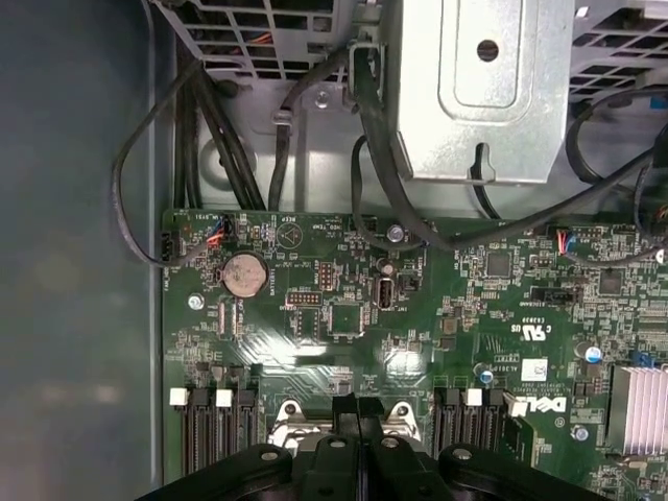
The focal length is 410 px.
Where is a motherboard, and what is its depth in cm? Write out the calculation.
Pixel: (504, 347)
Endpoints: (163, 347), (661, 362)
Size in pixels = √((661 - 163)² + (362 - 347)²) = 498 px
Actual size ≈ 25.5 cm
Depth = focal length · actual size / size in pixels = 410 · 25.5 / 498 = 21.0 cm
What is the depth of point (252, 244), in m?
0.20
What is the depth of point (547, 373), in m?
0.21
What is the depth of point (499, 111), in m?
0.12
